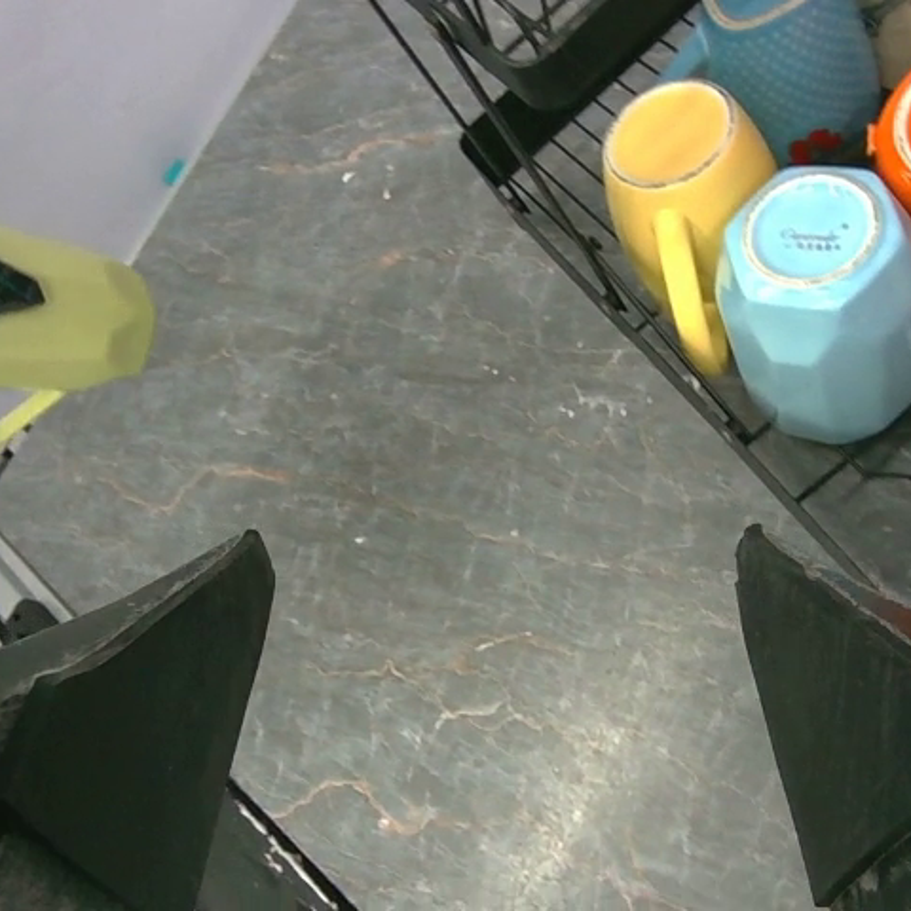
Prompt: Which way, left or right in the image, would the light blue cup at x=830, y=285 be shoved if the pale yellow cup at x=689, y=162 were pushed straight into it?
Response: Right

Prompt: If a pointer landed on the pale yellow cup at x=689, y=162 when it was meant for the light blue cup at x=830, y=285, which direction would correct it, right or left?
Response: Right

